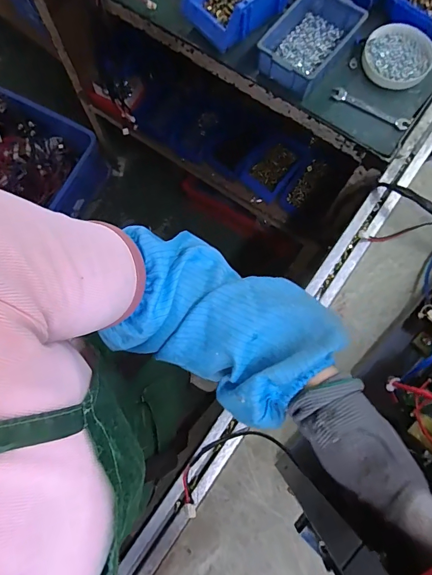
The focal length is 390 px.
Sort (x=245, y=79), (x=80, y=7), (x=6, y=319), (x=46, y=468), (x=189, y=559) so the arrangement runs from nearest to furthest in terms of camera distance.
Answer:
1. (x=6, y=319)
2. (x=46, y=468)
3. (x=189, y=559)
4. (x=245, y=79)
5. (x=80, y=7)

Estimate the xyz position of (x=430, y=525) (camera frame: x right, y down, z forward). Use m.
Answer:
(0.112, 0.124, 0.207)

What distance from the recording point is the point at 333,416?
0.26m

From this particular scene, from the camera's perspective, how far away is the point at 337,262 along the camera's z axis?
56.7cm

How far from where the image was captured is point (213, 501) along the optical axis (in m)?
0.50

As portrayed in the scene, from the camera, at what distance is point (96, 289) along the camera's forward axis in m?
0.25

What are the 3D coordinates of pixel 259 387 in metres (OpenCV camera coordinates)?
(0.031, 0.071, 0.275)

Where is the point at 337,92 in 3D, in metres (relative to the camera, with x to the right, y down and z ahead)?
(0.187, -0.302, 0.594)

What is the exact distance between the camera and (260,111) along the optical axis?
98.6 cm

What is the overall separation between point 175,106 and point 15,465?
39.22 inches

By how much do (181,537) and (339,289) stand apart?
385 mm

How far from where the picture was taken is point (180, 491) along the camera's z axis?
500 millimetres

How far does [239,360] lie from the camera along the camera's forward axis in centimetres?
28.7

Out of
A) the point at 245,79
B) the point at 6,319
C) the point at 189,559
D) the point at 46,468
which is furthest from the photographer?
the point at 245,79

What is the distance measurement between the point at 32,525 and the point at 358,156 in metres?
0.60

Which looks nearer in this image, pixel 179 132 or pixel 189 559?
pixel 189 559

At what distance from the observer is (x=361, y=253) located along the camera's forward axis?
1.850 ft

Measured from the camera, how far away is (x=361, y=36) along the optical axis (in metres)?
0.61

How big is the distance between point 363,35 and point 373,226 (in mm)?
309

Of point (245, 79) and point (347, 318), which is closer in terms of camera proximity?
point (347, 318)

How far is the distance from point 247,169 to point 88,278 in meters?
0.80

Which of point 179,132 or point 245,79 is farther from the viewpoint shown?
point 179,132

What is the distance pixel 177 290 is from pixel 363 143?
1.382ft
